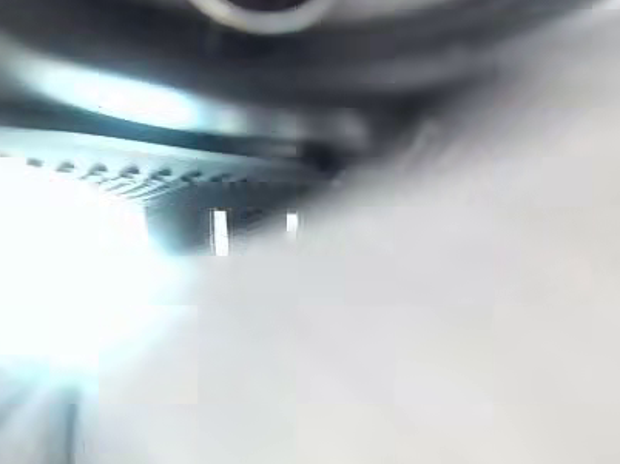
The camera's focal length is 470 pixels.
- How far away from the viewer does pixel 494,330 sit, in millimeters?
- About 61 mm
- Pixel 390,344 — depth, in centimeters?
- About 6.3 cm
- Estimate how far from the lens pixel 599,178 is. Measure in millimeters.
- About 70 mm
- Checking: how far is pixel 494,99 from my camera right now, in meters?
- About 0.066 m
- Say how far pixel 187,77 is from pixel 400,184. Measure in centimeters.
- About 3.4 cm
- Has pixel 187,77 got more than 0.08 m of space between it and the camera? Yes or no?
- No
